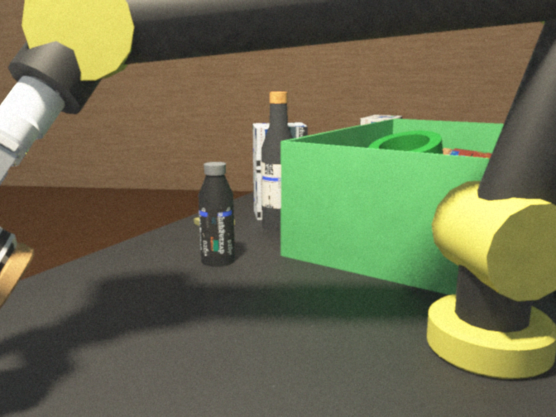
Question: What is the depth value of the bottle located at [216, 218] in mm? Tell me briefly.
Answer: The bottle located at [216, 218] sits 722 mm from the camera.

Question: Pixel [324, 167] and pixel [510, 199]: which is further from the camera? Answer in a sentence.
Answer: When pixel [324, 167] and pixel [510, 199] are compared by camera distance, the farther is pixel [324, 167].

Question: Depth to pixel [357, 150], please. Use mm. Tell me briefly.
Answer: The scene depth at pixel [357, 150] is 680 mm.

Question: Quick one: pixel [540, 354] or pixel [340, 231], which is farther out from the camera? Answer in a sentence.
Answer: Checking pixel [340, 231] against pixel [540, 354], the farther from the camera turns out to be pixel [340, 231].

Question: Which of the two, pixel [328, 316] or pixel [172, 41], is further from the camera? Answer in a sentence.
Answer: Given pixel [328, 316] and pixel [172, 41], the farther one from the lens is pixel [328, 316].

